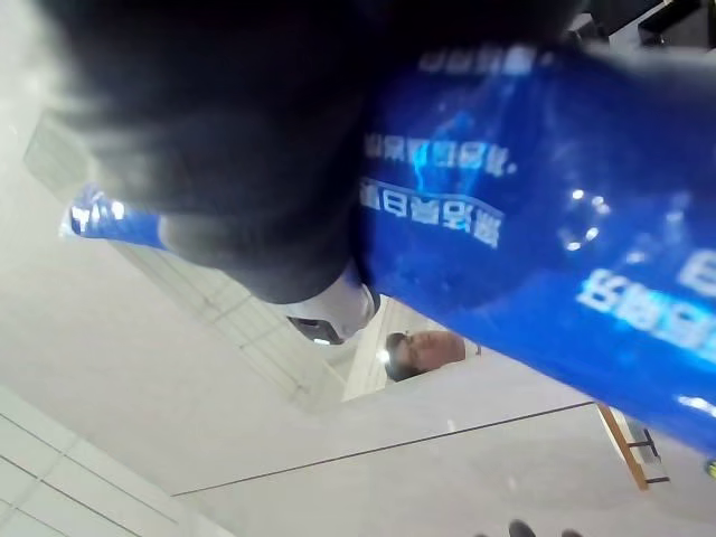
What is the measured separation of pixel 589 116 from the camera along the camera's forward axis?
0.047 metres

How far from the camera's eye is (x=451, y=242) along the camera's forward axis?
0.066 m

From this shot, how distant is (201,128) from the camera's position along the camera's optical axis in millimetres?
47

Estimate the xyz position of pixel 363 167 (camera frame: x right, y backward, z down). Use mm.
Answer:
(3, -67, -23)

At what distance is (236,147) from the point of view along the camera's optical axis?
50mm

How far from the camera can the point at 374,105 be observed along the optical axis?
6.1 centimetres

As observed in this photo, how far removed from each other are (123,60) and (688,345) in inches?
3.27

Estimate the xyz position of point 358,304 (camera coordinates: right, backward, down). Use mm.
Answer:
(3, -88, 6)

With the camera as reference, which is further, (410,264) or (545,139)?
(410,264)

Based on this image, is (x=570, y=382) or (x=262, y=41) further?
(x=570, y=382)

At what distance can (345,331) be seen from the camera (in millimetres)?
93

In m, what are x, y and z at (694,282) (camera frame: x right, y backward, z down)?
(0.046, -0.044, 0.000)

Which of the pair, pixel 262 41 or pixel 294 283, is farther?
pixel 294 283

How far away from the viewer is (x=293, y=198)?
59 millimetres

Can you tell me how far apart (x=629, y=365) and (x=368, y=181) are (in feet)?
0.178

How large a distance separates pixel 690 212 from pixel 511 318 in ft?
0.099

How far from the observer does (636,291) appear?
0.048 m

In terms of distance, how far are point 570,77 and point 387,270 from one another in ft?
0.152

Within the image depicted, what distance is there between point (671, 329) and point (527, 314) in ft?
0.064

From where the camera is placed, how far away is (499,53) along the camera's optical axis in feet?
0.165
